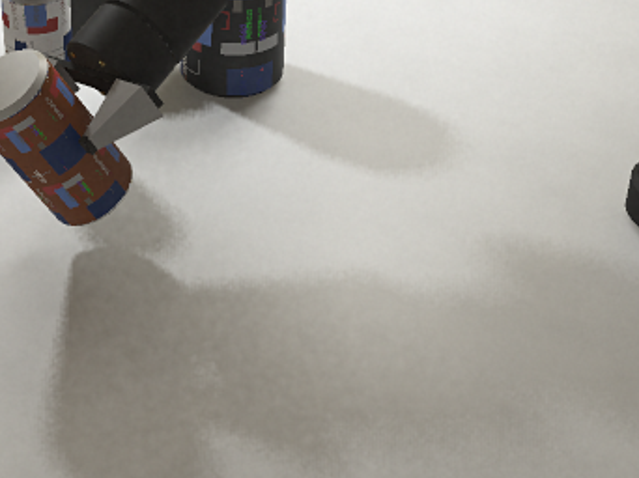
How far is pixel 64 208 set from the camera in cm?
101.8

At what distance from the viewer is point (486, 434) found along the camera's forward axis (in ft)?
3.07

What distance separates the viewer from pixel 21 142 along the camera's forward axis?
3.173 ft

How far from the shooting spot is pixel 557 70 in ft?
4.30

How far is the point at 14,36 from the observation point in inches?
43.75

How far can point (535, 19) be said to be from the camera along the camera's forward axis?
1.39 m

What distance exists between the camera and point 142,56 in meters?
1.01
